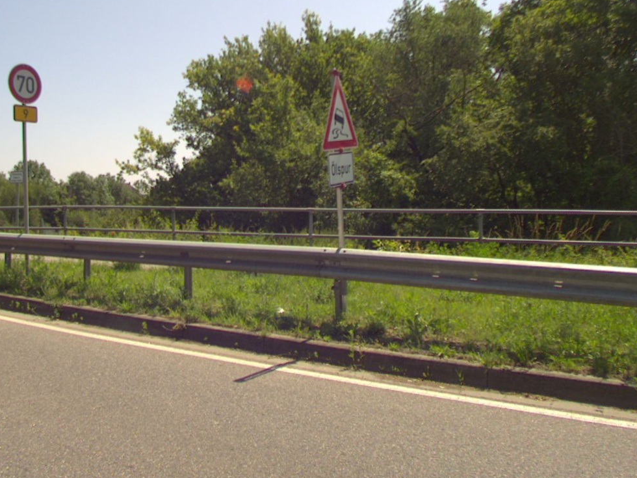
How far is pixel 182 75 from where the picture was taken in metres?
30.2

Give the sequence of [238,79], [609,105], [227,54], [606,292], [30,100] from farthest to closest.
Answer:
[227,54] > [238,79] > [609,105] > [30,100] > [606,292]

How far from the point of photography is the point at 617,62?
68.3 ft

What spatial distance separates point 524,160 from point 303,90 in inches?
445

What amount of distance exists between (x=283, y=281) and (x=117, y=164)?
20573 millimetres

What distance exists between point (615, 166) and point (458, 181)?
13.4 feet

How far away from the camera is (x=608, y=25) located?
2202 cm

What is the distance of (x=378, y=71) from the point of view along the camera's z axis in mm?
28811

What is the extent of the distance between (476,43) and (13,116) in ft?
61.5

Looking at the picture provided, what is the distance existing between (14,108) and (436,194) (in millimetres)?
15039

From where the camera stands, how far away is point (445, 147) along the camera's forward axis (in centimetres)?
2189

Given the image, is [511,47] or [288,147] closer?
[288,147]

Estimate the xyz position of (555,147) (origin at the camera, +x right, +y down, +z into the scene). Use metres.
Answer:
(6.43, -2.50, 19.45)

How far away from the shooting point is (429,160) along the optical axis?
20322 millimetres

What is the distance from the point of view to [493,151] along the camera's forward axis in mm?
19694

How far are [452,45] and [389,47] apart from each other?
14.5ft

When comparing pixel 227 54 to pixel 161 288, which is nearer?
pixel 161 288

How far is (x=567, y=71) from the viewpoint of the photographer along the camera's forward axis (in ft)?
67.7

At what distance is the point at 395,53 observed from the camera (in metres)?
28.9

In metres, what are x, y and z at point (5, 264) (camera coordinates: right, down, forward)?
(-5.71, 0.49, 11.17)

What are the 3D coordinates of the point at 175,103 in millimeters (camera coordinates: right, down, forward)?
(-7431, -6833, 32774)

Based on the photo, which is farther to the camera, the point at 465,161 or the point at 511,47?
the point at 511,47

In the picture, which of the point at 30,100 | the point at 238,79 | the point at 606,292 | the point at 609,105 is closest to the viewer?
the point at 606,292
